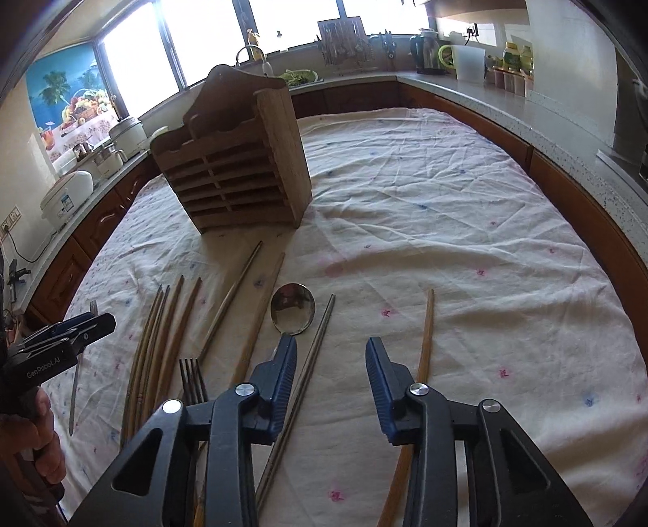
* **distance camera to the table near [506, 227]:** 7 inches
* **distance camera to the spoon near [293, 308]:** 7 inches
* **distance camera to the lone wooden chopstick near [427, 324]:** 6 inches
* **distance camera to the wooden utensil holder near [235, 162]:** 8 inches
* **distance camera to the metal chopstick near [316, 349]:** 6 inches
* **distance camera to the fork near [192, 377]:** 6 inches
